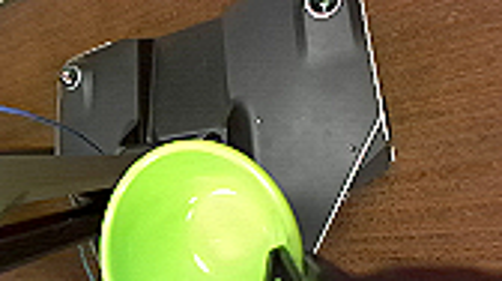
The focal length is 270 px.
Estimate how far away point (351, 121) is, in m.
0.383
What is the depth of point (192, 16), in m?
0.781
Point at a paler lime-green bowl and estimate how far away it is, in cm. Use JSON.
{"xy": [198, 216], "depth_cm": 17.7}
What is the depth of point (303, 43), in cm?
42.0
